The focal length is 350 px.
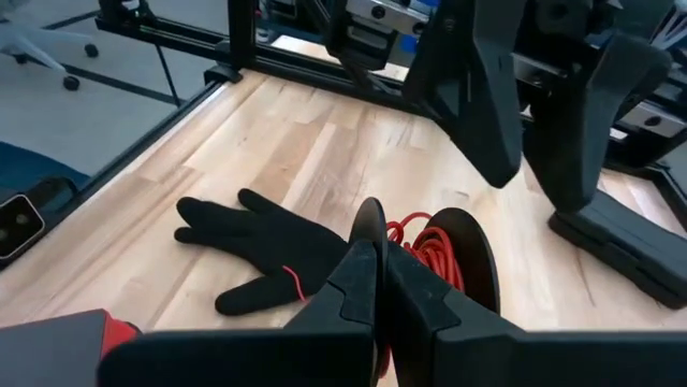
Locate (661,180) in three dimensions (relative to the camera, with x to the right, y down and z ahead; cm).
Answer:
(50.6, -2.4, 54.9)

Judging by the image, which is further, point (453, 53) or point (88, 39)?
point (88, 39)

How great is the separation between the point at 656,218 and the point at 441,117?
53.2cm

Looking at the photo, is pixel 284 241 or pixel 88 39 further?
pixel 88 39

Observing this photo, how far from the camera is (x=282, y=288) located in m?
0.309

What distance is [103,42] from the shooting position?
2.077 meters

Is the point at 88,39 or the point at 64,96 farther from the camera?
the point at 88,39

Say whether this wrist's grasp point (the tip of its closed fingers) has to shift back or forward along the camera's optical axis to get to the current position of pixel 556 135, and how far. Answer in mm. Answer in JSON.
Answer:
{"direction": "forward", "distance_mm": 30}

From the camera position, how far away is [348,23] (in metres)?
0.172

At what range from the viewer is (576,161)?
11.8cm

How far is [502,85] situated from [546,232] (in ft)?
1.241

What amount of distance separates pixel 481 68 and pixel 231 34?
1.799 feet

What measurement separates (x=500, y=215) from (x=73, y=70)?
2.243m

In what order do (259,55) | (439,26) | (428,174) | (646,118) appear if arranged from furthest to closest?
(259,55), (428,174), (646,118), (439,26)

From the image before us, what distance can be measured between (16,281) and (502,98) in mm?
378

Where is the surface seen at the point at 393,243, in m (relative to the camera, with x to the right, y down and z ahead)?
(0.014, 0.014, 0.103)

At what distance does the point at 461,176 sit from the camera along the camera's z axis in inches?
19.13

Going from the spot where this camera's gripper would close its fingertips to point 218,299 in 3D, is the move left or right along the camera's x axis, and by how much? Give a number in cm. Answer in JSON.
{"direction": "left", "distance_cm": 11.8}

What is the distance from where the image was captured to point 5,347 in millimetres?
203

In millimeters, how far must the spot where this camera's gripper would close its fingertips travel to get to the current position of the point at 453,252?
35

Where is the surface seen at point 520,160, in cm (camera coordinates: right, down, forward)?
(5.5, -1.1, 10.8)

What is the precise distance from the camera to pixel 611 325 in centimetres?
35.0

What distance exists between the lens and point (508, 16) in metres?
0.132

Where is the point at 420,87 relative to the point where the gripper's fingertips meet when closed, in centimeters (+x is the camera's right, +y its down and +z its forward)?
(2.5, -6.9, 5.4)

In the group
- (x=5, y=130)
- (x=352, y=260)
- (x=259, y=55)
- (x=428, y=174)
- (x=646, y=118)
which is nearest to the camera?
(x=352, y=260)

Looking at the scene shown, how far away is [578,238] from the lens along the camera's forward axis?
1.369 feet

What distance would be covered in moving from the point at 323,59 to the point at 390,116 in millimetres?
178
